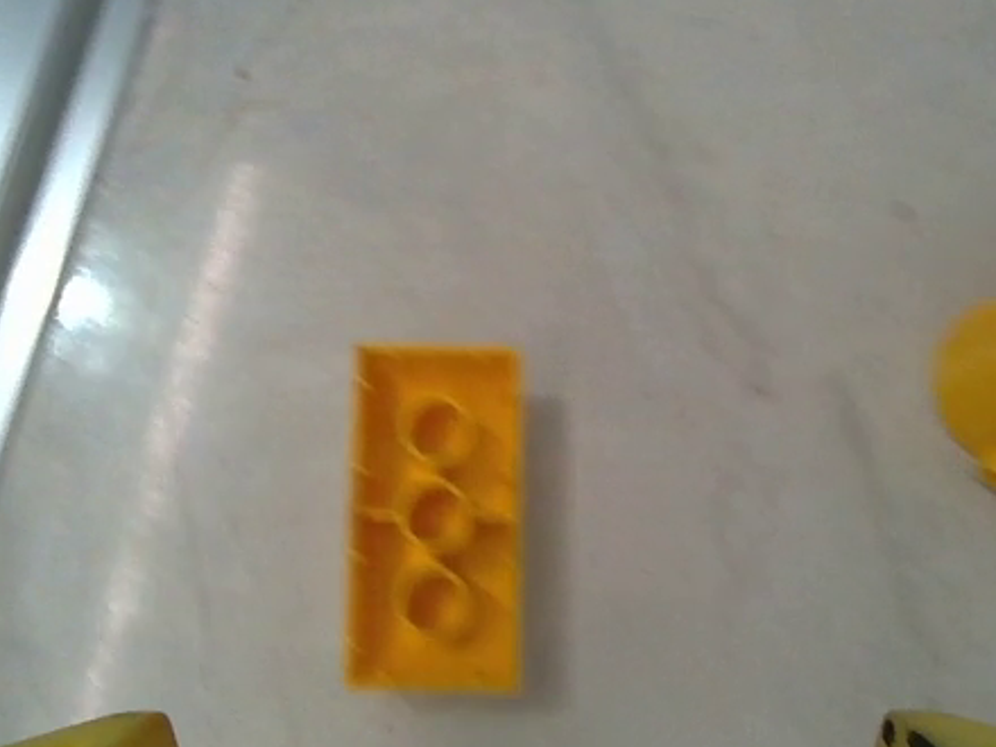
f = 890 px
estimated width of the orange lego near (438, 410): 1.2 inches.
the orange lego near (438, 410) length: 2.5 inches.
